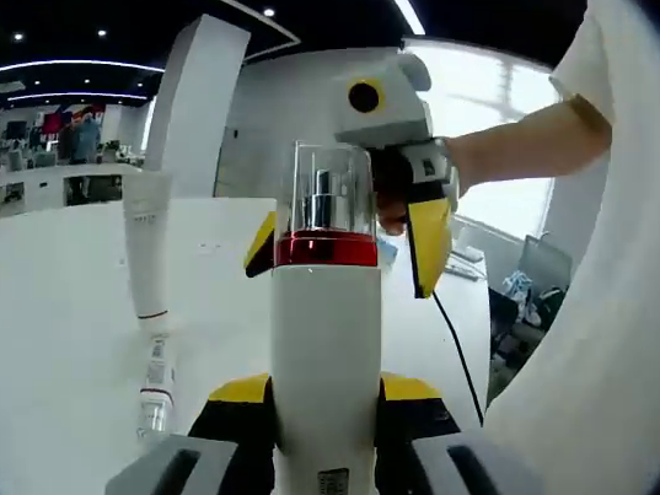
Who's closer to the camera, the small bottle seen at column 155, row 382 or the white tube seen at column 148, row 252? The small bottle
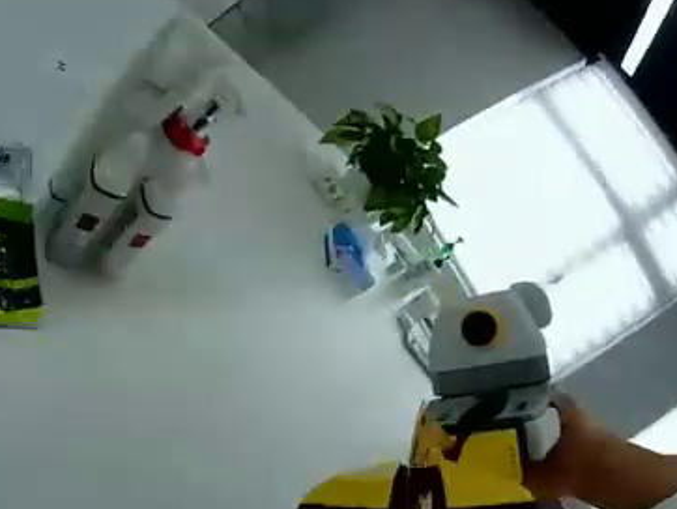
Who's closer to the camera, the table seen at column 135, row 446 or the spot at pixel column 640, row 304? The table seen at column 135, row 446
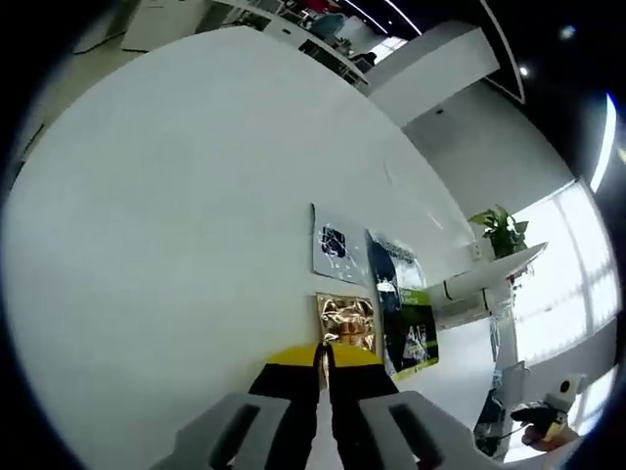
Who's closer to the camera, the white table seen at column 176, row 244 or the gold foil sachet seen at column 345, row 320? The white table
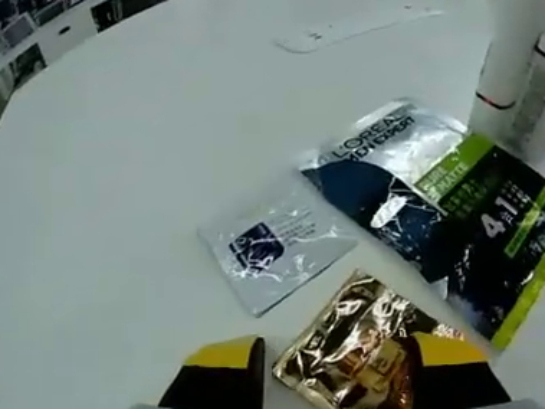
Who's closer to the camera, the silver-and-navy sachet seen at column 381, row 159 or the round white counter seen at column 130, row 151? The silver-and-navy sachet
